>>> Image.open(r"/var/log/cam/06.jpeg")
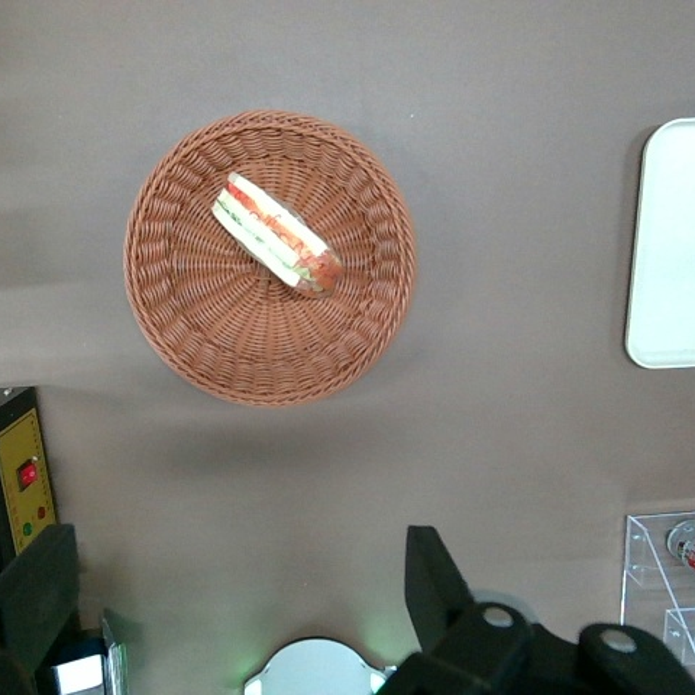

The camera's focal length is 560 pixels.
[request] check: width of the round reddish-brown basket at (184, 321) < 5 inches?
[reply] No
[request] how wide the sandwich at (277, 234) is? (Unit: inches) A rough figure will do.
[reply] 2 inches
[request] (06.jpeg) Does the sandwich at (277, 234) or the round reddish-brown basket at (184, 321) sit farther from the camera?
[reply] The round reddish-brown basket
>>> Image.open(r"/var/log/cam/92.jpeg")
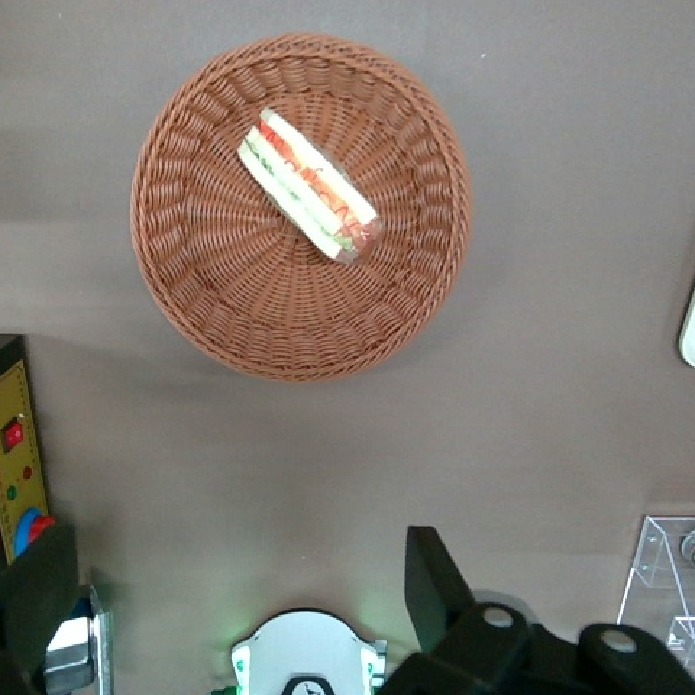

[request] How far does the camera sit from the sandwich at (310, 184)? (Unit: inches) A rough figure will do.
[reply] 17 inches
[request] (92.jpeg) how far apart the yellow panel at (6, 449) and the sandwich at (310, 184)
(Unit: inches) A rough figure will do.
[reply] 15 inches
